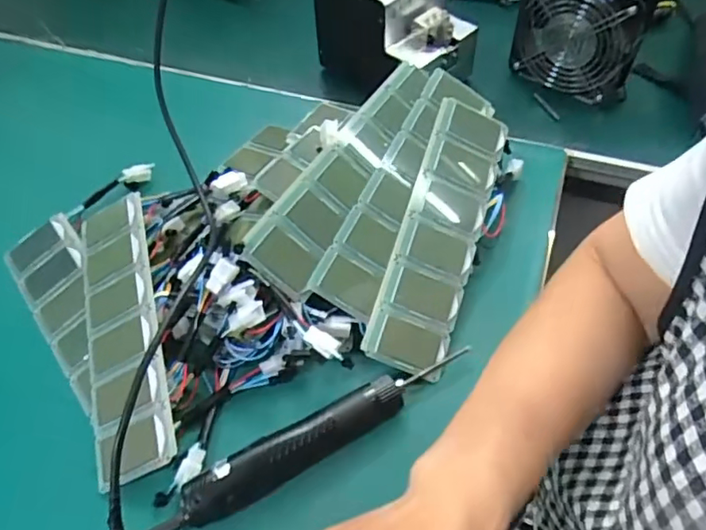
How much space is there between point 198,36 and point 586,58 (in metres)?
0.601

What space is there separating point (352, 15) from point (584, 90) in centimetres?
32.5

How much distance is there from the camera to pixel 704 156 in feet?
0.898

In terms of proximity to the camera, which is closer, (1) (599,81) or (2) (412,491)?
(2) (412,491)

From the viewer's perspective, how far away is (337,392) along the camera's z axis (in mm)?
530

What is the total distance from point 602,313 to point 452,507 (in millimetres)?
147

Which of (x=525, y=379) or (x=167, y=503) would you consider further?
(x=167, y=503)

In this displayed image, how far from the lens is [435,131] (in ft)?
1.946

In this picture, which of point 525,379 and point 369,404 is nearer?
point 525,379

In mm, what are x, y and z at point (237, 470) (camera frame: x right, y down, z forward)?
(-92, 163, 453)

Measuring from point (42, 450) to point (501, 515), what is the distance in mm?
719

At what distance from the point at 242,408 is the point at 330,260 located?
6.24 inches

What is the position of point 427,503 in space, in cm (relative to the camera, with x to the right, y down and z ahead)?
(3.2, 10.2, 24.4)

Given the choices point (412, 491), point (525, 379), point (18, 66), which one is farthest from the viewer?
point (18, 66)

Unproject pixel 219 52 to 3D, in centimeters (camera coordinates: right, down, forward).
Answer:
(-22.3, -35.6, 94.6)

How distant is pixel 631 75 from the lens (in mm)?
755

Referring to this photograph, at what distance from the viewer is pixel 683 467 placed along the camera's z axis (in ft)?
0.740

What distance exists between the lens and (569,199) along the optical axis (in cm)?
75.4

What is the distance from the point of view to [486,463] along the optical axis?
0.845ft

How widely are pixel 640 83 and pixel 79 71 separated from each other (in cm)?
82.8

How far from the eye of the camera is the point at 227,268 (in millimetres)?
499

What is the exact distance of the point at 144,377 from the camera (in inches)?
19.45

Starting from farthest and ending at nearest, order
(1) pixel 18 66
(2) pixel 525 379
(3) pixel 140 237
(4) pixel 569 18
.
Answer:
(1) pixel 18 66 → (4) pixel 569 18 → (3) pixel 140 237 → (2) pixel 525 379
